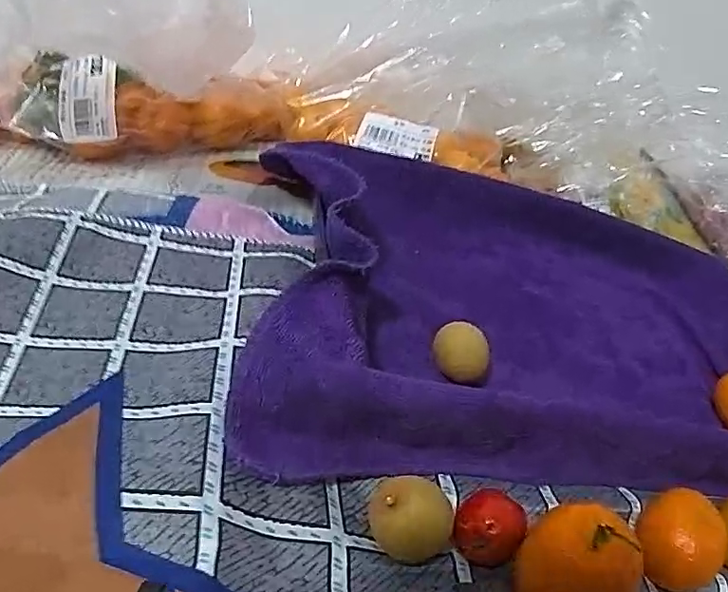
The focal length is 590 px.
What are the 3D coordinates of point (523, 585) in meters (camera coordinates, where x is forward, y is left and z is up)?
(0.158, -0.051, -0.085)

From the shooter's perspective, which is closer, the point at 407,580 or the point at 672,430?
the point at 407,580

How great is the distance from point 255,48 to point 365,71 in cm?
9.7

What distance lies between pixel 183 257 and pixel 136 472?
0.136m

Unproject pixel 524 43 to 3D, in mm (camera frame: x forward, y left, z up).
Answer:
(422, -127, 206)

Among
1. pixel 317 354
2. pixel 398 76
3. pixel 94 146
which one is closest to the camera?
pixel 317 354

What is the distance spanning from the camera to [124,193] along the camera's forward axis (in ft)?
0.958

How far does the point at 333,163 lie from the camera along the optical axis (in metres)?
0.286

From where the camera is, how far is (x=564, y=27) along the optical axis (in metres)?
0.420

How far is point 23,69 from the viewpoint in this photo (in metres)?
0.300

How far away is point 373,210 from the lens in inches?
13.25

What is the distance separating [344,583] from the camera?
0.509 feet

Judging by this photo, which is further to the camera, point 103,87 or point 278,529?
point 103,87

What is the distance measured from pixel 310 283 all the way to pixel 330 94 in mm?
257

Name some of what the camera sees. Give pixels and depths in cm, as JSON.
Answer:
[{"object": "small green fruit", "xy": [462, 351], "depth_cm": 23.4}, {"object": "checked cloth", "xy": [34, 376], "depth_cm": 19.1}, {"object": "red fruit", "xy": [491, 526], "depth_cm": 16.9}, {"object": "purple towel", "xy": [555, 319], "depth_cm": 31.1}]

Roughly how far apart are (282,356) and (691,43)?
1.710 ft

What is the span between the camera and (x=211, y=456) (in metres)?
0.170

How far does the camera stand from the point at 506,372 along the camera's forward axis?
25.8cm
